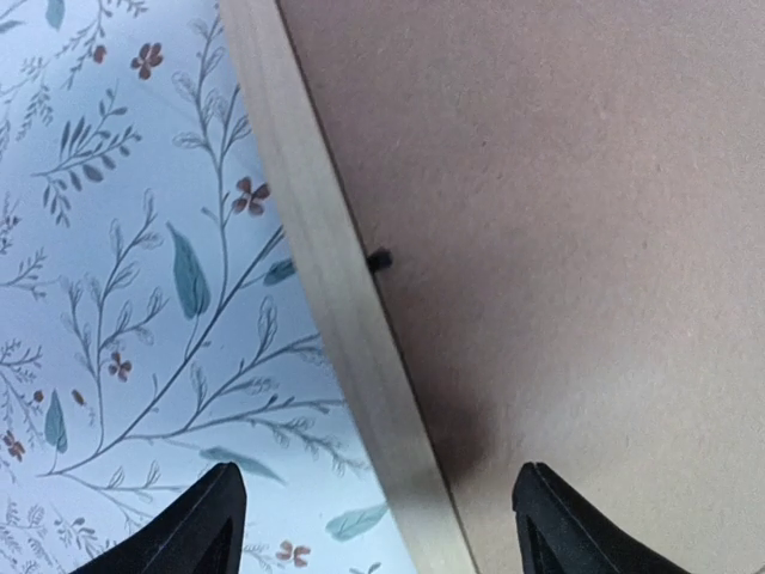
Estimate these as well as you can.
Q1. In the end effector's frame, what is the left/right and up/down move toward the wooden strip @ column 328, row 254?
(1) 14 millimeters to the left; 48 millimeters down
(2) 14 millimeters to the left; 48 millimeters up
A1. 2

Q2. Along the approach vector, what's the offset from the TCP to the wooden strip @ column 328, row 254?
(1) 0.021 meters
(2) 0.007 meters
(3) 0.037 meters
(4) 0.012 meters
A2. 3

